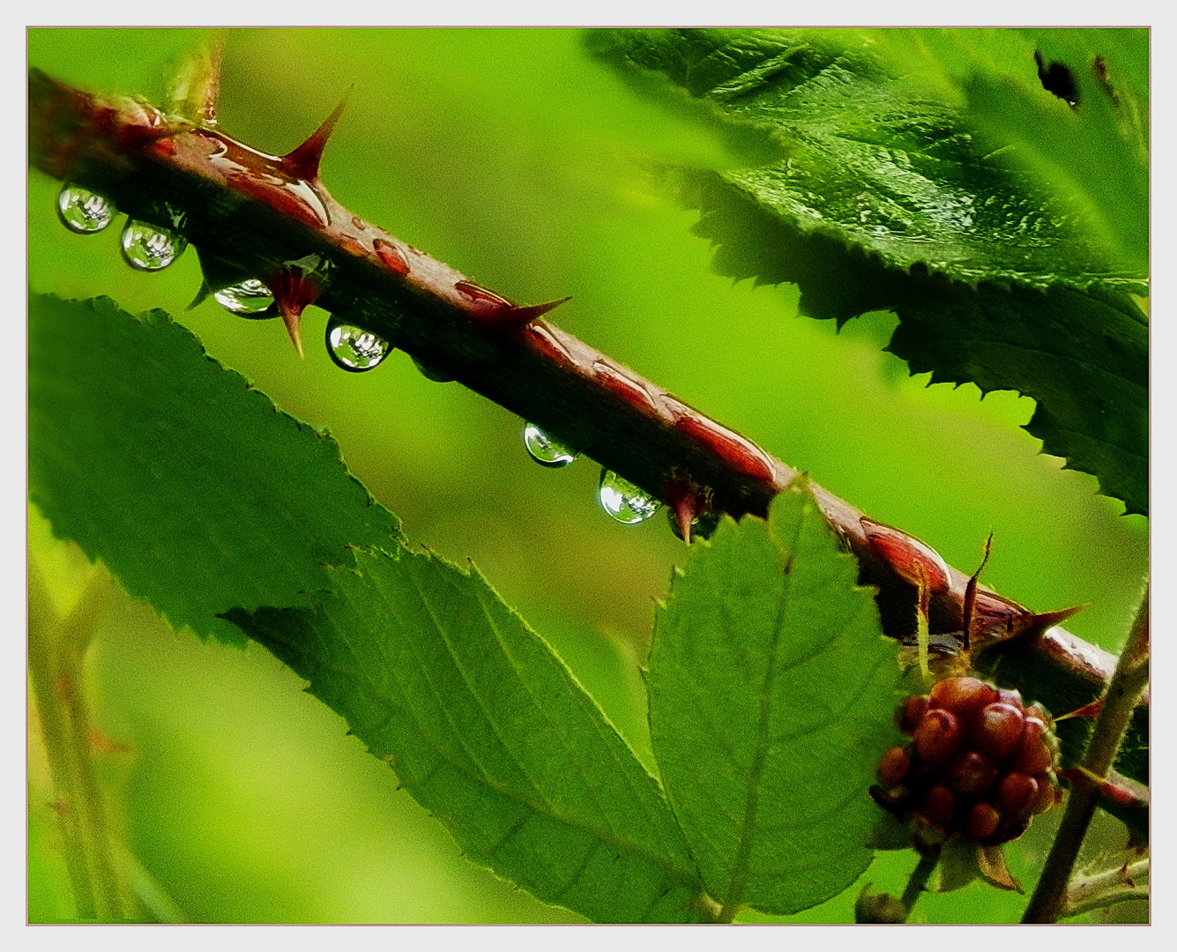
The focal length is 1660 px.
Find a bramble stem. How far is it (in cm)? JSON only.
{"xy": [483, 341], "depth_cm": 14.4}
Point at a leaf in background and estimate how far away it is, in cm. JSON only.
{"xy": [945, 204], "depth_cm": 15.9}
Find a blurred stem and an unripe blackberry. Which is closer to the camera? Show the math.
Blurred stem: at (70, 743), depth: about 18.0 cm
Unripe blackberry: at (972, 762), depth: about 13.3 cm
Compare the depths: 13.3 < 18.0
Answer: unripe blackberry
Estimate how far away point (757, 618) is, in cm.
13.1
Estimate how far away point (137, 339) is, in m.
0.156
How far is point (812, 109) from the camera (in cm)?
16.1
